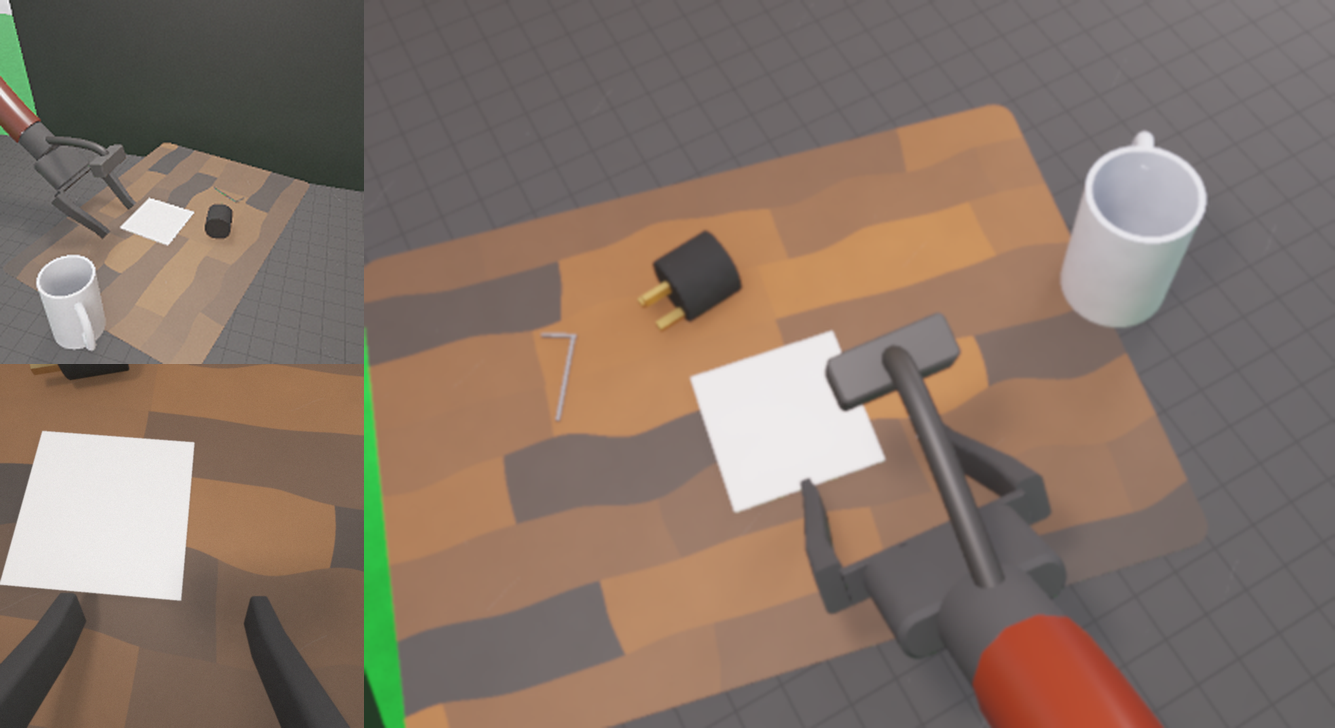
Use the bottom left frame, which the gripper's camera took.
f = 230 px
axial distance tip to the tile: 4.3cm.
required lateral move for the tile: Left.
